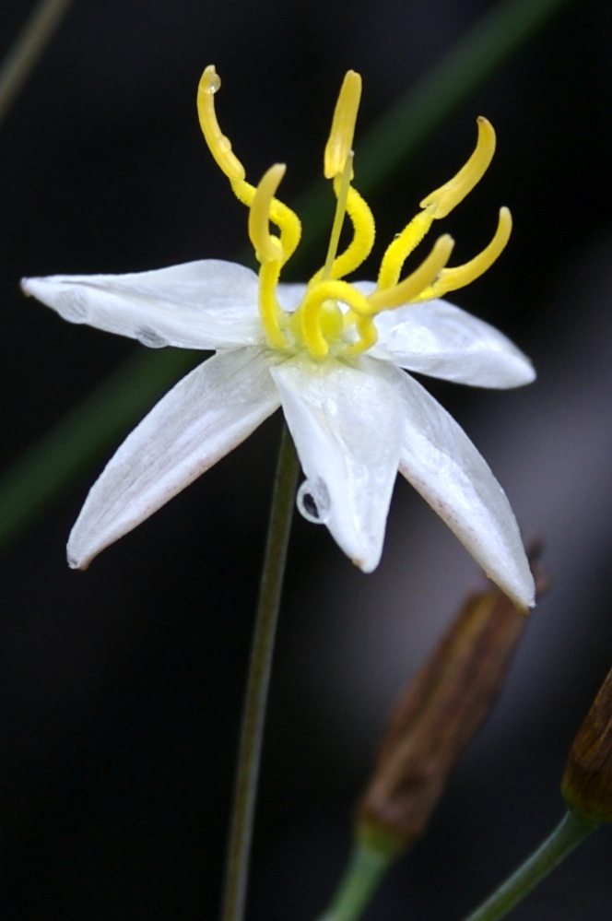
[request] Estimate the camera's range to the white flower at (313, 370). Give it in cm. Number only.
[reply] 8.0
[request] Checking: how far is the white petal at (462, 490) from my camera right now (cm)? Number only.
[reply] 7.7
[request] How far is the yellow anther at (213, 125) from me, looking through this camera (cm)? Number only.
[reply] 7.8
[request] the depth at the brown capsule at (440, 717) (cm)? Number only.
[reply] 9.4
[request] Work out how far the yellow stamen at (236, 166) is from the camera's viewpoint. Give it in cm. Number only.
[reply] 8.0
